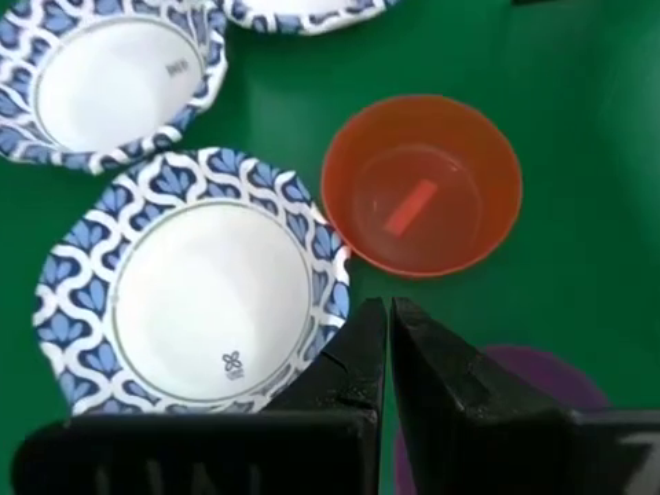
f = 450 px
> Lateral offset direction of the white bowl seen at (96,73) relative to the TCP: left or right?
Left
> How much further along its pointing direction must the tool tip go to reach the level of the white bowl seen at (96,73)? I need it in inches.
12.0 inches
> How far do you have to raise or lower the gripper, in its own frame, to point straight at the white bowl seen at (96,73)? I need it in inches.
Up 2.4 inches
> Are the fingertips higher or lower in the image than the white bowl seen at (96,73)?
Lower
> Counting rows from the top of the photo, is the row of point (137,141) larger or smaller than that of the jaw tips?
Smaller
